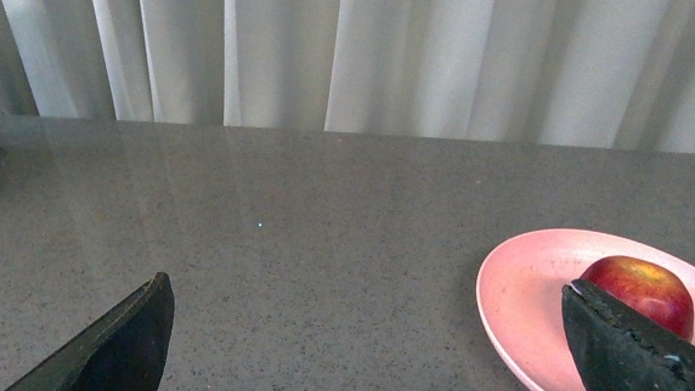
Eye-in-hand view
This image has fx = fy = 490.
With the camera's rightward direction counted as positive, is the sideways correction the gripper needs to line up with the apple @ (650, 288) positive or negative?
positive
Which half of the photo would a careless crop have to discard to lose the part of the plate @ (526, 272), left or right?
right
